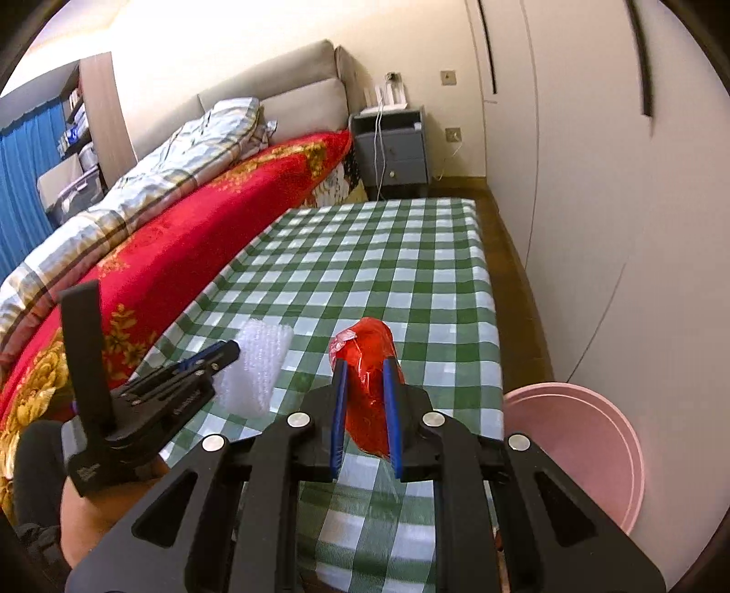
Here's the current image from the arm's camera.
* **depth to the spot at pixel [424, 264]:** 43.6cm
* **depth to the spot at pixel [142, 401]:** 11.6cm
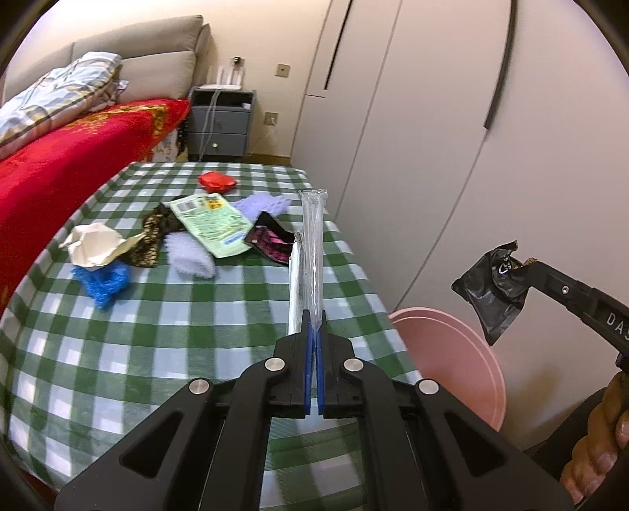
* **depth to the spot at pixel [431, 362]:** 38.5cm
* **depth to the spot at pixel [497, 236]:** 31.2cm
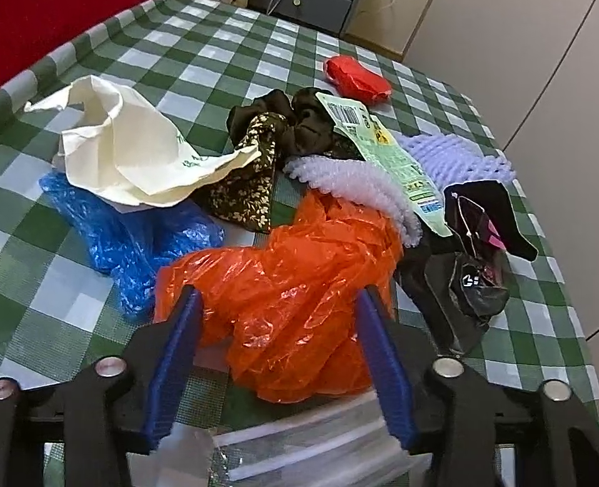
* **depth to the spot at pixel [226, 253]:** 12.5cm
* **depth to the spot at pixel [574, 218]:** 49.8cm
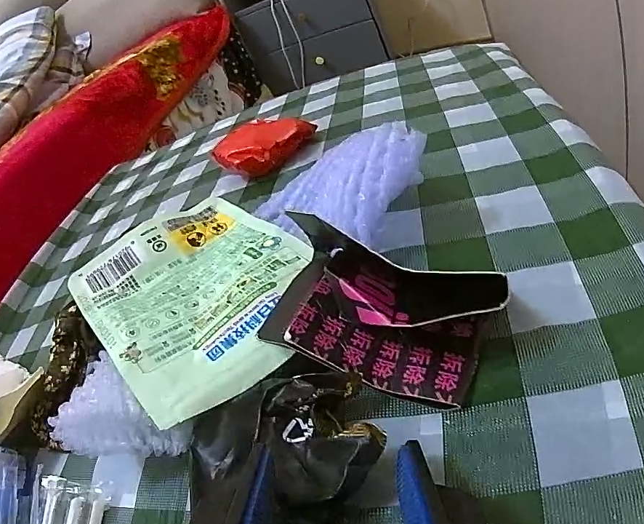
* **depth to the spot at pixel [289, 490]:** 11.1cm
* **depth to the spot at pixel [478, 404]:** 13.0cm
